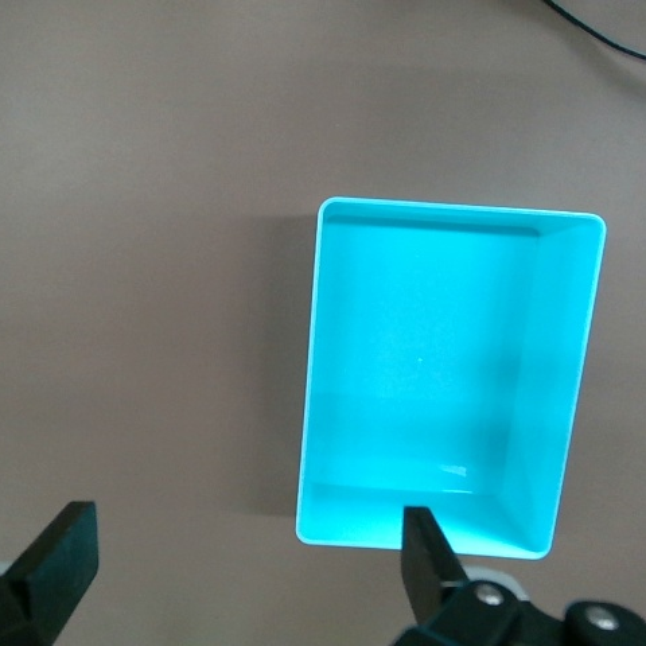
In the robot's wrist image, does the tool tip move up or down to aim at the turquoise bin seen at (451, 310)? Up.
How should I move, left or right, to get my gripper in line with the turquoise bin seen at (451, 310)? Right.
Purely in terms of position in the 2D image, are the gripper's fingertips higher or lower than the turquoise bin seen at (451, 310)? Lower.
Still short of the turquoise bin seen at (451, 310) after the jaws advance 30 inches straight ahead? No.
